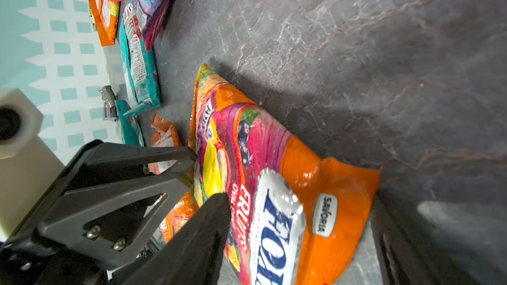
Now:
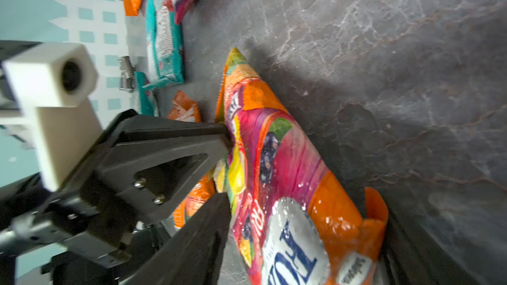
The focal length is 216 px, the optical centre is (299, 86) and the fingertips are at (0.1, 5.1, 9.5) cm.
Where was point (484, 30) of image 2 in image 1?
[376, 34]
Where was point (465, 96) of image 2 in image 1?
[371, 91]
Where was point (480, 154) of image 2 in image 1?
[388, 138]
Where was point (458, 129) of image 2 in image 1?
[371, 119]
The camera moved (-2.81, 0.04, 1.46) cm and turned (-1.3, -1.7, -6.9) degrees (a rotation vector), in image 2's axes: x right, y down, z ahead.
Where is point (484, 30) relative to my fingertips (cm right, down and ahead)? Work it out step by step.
Match in image 1: (376, 34)
Lens distortion: small
Corrected for the turn = (376, 34) rotated by (1.3, 1.7, 6.9) degrees = (390, 38)
Disparity in x = 390 − 484 = -94 px
Pixels from centre = 390 − 299 = 91 px
Depth = (focal length × move right − pixels from centre × move ahead) / disparity = (216 × (-2.81) − 91 × 1.46) / (-94) = (-606.96 − 132.86) / (-94) = -739.82 / (-94) = 7.9 cm
Right of the camera ≈ 6.8 cm
Down from the camera ≈ -1.9 cm
From the fingertips = (right, down, depth) − fingertips = (6.8, -1.9, 7.9) − (0.1, 5.1, 9.5) = (6.7, -7.0, -1.6) cm
If I closed now, would that point be between the fingertips? no
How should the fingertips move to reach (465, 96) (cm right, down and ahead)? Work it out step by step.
Match in image 1: (371, 91)
Lens distortion: small
Corrected for the turn = (371, 91) rotated by (1.3, 1.7, 6.9) degrees = (377, 95)
Disparity in x = 377 − 465 = -88 px
Pixels from centre = 377 − 299 = 78 px
Depth = (focal length × move right − pixels from centre × move ahead) / disparity = (216 × (-2.81) − 78 × 1.46) / (-88) = (-606.96 − 113.88) / (-88) = -720.84 / (-88) = 8.2 cm
Right of the camera = (x − centre x) × depth / focal length = (465 − 299) × 8.2 / 216 = 6.3 cm
Down from the camera = (y − centre y) × depth / focal length = (96 − 86) × 8.2 / 216 = 0.4 cm
From the fingertips = (right, down, depth) − fingertips = (6.3, 0.4, 8.2) − (0.1, 5.1, 9.5) = (6.2, -4.7, -1.3) cm
If I closed now, would that point be between the fingertips? no
